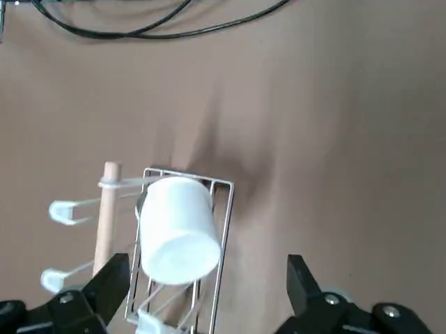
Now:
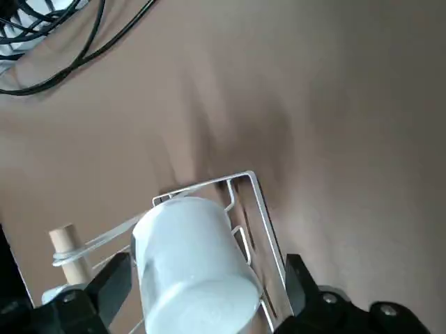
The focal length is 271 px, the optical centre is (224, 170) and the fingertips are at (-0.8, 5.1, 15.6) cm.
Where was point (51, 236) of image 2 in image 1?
[105, 165]
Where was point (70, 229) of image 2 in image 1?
[120, 167]
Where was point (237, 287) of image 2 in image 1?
[210, 245]
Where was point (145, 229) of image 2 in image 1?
[161, 189]
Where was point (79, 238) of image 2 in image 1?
[120, 175]
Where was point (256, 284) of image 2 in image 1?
[221, 249]
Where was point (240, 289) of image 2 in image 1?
[211, 247]
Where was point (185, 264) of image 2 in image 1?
[183, 221]
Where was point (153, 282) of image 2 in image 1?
[159, 224]
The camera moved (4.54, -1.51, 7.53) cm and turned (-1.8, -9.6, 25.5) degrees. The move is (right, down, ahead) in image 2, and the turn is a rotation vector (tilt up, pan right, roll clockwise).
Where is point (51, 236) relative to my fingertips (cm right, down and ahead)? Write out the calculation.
Match in image 1: (105, 165)
Lens distortion: small
With the camera's turn undone = (105, 165) rotated by (1.8, 9.6, -25.5) degrees = (162, 196)
Shift in x = 162 - 51 = 111 px
Pixels from centre = 162 - 224 = -62 px
Depth = (focal length × move right - pixels from centre × move ahead) / shift = (271 × 4.54 - (-62) × 7.53) / 111 = (1230.34 - (-466.86)) / 111 = 1697.2 / 111 = 15.3 cm
Right of the camera = (x - centre x) × depth / focal length = (51 - 224) × 15.3 / 271 = -9.8 cm
Down from the camera = (y - centre y) × depth / focal length = (236 - 170) × 15.3 / 271 = 3.7 cm
From the fingertips = (right, down, depth) - fingertips = (-9.8, 3.7, 15.3) - (-0.8, 5.1, 15.6) = (-9.0, -1.4, -0.3) cm
Would the fingertips close on that exact spot? no
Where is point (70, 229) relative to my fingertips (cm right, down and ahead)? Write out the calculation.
Match in image 1: (120, 167)
Lens distortion: small
With the camera's turn undone = (120, 167) rotated by (1.8, 9.6, -25.5) degrees = (175, 192)
Shift in x = 175 - 70 = 105 px
Pixels from centre = 175 - 224 = -49 px
Depth = (focal length × move right - pixels from centre × move ahead) / shift = (271 × 4.54 - (-49) × 7.53) / 105 = (1230.34 - (-368.97)) / 105 = 1599.31 / 105 = 15.2 cm
Right of the camera = (x - centre x) × depth / focal length = (70 - 224) × 15.2 / 271 = -8.6 cm
Down from the camera = (y - centre y) × depth / focal length = (229 - 170) × 15.2 / 271 = 3.3 cm
From the fingertips = (right, down, depth) - fingertips = (-8.6, 3.3, 15.2) - (-0.8, 5.1, 15.6) = (-7.8, -1.8, -0.4) cm
Would the fingertips close on that exact spot? no
